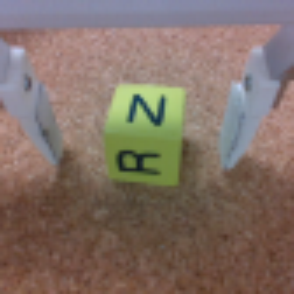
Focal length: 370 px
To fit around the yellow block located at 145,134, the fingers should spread 3.2 cm.
